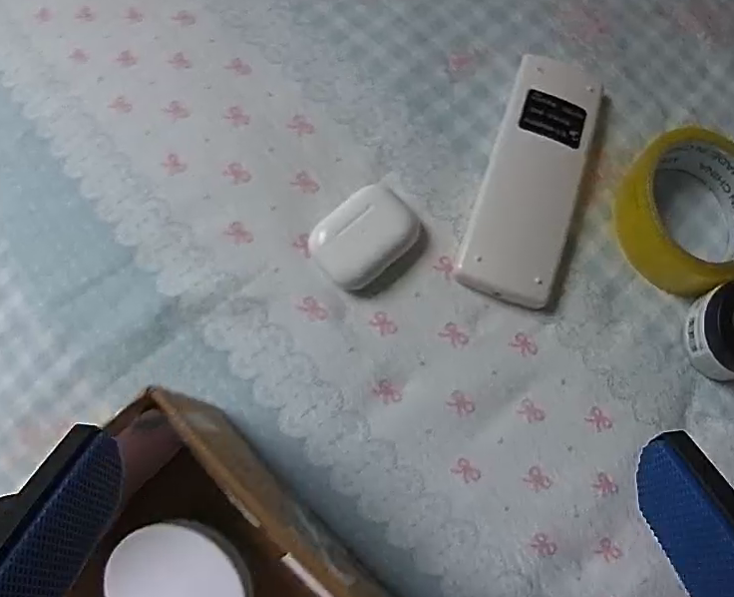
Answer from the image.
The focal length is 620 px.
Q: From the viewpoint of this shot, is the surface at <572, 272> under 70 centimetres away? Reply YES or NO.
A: YES
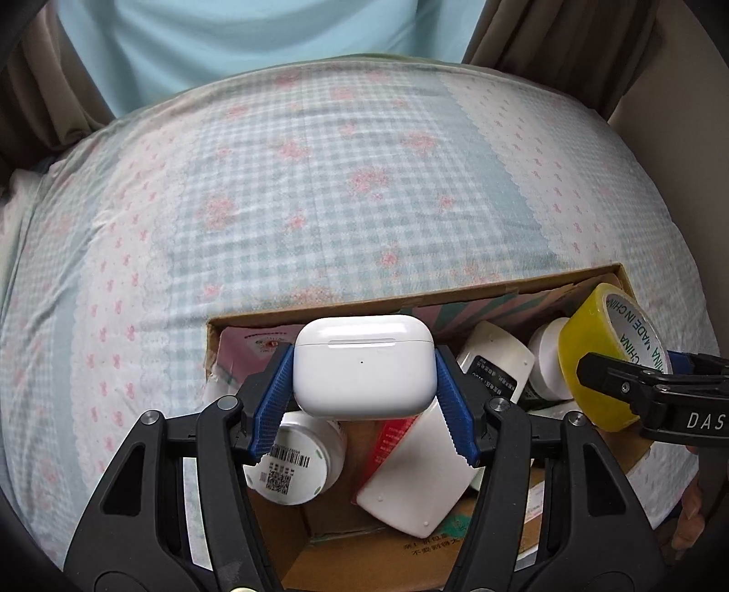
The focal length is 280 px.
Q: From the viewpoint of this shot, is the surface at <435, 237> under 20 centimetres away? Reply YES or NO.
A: NO
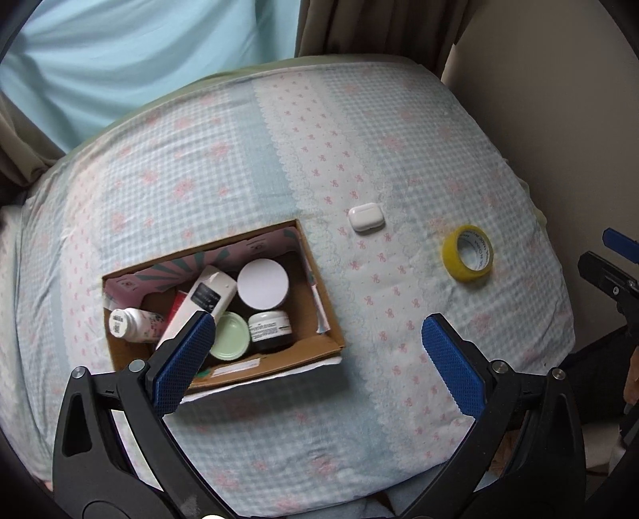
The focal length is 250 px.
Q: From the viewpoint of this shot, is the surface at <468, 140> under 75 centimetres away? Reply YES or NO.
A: YES
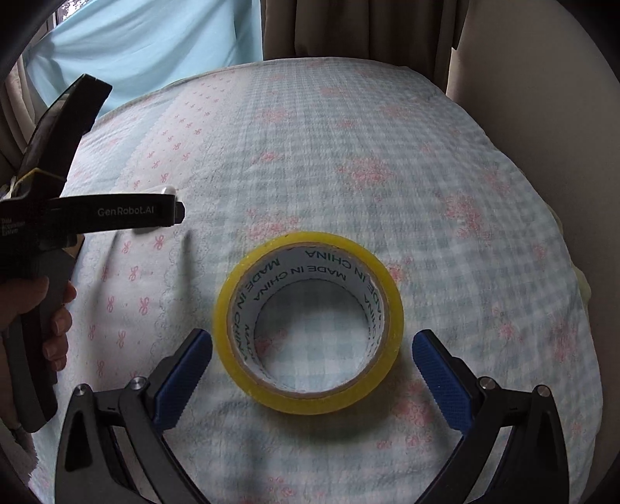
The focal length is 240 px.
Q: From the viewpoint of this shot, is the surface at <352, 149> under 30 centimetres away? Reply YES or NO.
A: YES
